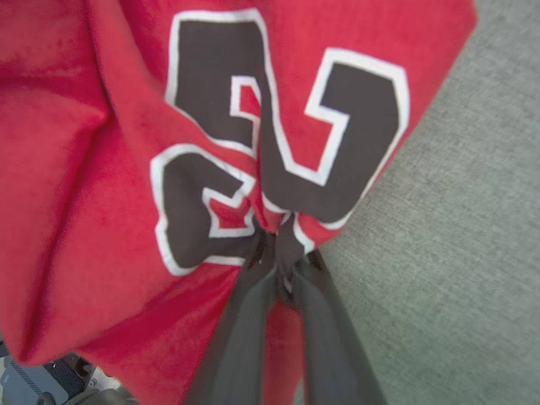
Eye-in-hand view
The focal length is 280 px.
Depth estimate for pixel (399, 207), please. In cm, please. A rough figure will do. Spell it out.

eight centimetres

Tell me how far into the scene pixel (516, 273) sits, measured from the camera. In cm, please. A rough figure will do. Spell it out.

seven centimetres

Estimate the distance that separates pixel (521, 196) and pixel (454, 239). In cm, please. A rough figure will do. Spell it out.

two centimetres

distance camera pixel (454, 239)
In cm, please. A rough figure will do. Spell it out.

eight centimetres

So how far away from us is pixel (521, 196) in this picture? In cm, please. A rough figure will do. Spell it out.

seven centimetres

